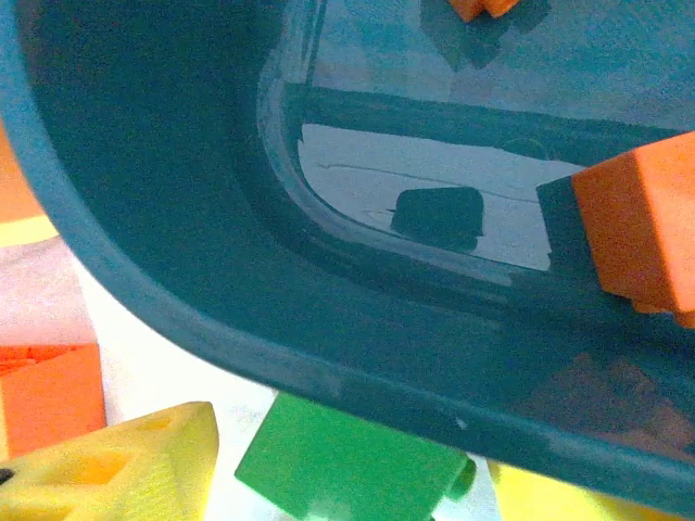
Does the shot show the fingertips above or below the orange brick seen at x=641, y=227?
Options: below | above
below
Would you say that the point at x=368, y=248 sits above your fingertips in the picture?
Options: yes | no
yes
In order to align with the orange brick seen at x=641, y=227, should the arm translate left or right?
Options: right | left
right
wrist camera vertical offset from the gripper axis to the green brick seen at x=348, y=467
Down 6 millimetres.
